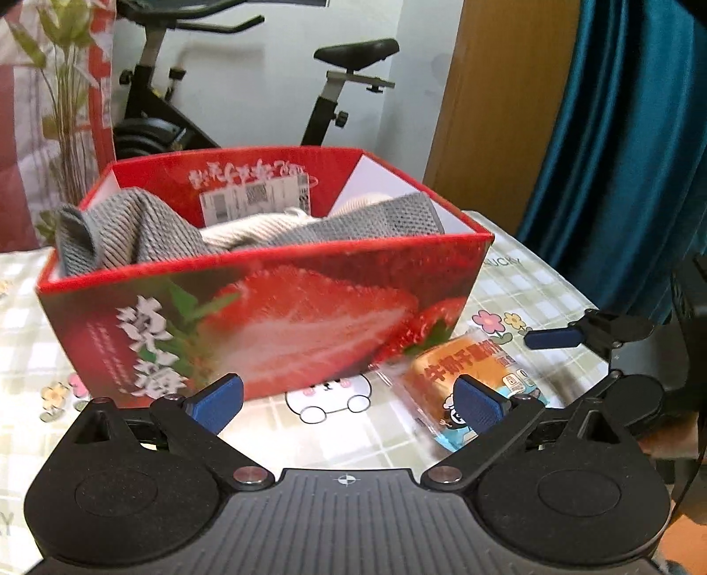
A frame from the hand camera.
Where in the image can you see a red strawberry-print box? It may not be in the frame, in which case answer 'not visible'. (x=274, y=310)
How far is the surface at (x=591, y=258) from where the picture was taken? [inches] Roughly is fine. 26in
